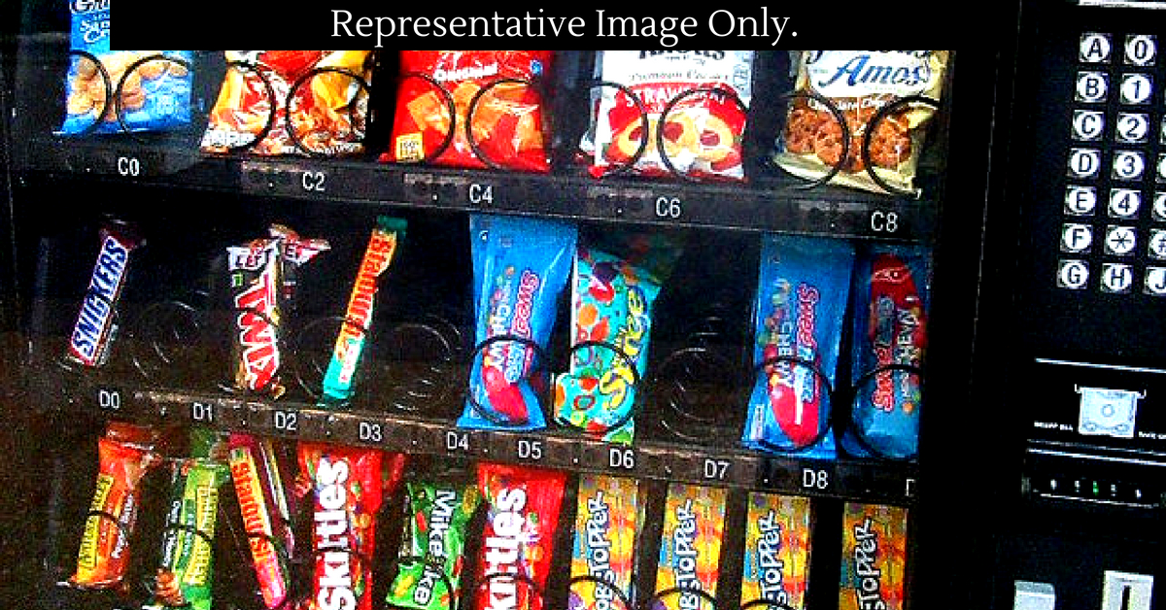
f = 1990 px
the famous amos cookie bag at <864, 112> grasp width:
12 centimeters.
